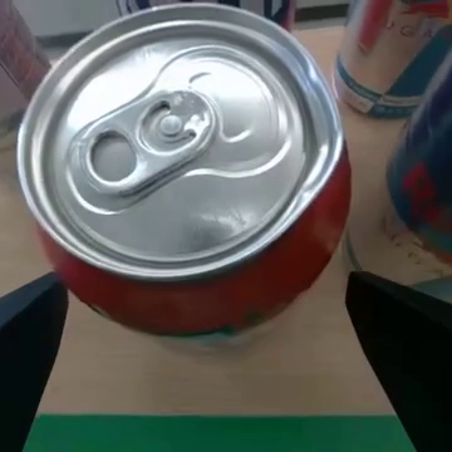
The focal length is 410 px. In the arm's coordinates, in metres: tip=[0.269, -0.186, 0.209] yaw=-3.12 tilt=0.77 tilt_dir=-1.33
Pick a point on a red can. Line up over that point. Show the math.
Red can: pixel (187, 177)
Going straight down, the gripper lands at: (218, 295)
Error right in the image ≈ 0.000 m
Error up in the image ≈ 0.014 m
Image right, in the arm's axes = (cos(yaw), sin(yaw)) = (cos(-3.12), sin(-3.12)) = (-1.000, -0.022)
Image up, in the arm's axes = (-sin(yaw), cos(yaw)) = (0.022, -1.000)
Move = error right × image right + error up × image up = 0.000 × (-1.000, -0.022) + 0.014 × (0.022, -1.000) = (0.000, -0.014) m
Goal = tip + move = (0.269, -0.186) + (0.000, -0.014) = (0.269, -0.200) m
Length of the move = √(0.000² + (-0.014)²) = 0.014 m
Already lined up (within 0.02 m)? 0.014 < 0.02, so yes
